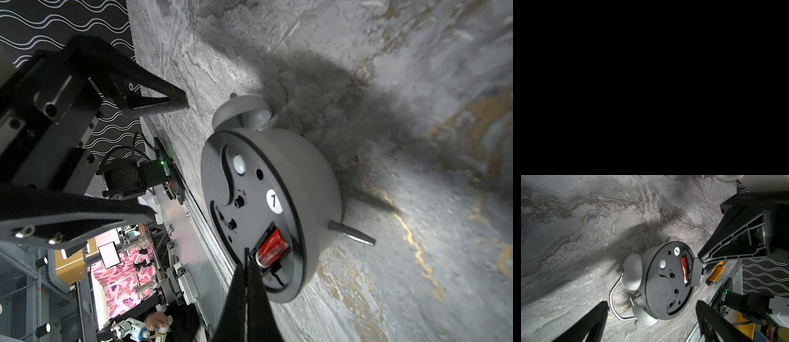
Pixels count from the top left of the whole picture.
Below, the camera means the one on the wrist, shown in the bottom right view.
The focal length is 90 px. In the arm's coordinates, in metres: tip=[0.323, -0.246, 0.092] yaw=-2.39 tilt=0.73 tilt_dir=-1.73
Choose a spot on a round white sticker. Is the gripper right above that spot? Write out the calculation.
Round white sticker: pixel (677, 251)
Where the gripper would land: (636, 292)
Error right in the picture ≈ 0.066 m
Error up in the picture ≈ 0.052 m
Picture right, in the arm's axes = (cos(yaw), sin(yaw)) = (cos(-2.39), sin(-2.39)) = (-0.731, -0.683)
Picture up, in the arm's axes = (-sin(yaw), cos(yaw)) = (0.683, -0.731)
Move = error right × picture right + error up × picture up = 0.066 × (-0.731, -0.683) + 0.052 × (0.683, -0.731) = (-0.013, -0.083) m
Target = tip + move = (0.323, -0.246) + (-0.013, -0.083) = (0.310, -0.329) m
Distance to move = √((-0.013)² + (-0.083)²) = 0.084 m
Lined up (within 0.02 m)? 0.084 ≥ 0.02, so no
